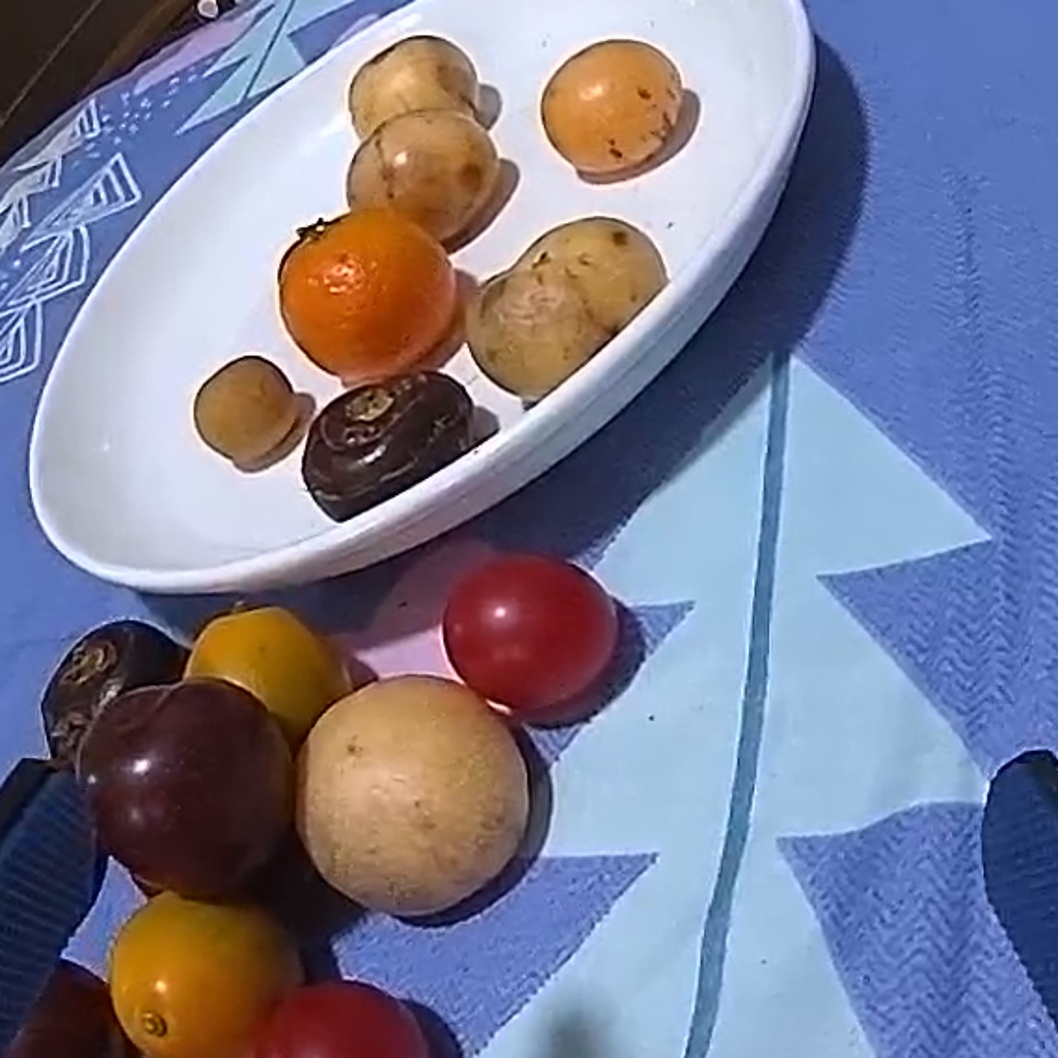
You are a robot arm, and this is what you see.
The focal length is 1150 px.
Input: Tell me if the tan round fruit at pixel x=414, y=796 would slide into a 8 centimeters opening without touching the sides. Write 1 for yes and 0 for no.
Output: 1
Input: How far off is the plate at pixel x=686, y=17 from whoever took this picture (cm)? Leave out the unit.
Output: 32.6
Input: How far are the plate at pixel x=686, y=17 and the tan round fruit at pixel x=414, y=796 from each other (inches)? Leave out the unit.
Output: 9.5
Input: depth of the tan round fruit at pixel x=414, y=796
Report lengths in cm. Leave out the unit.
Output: 19.1
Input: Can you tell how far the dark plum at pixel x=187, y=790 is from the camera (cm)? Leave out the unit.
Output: 18.4
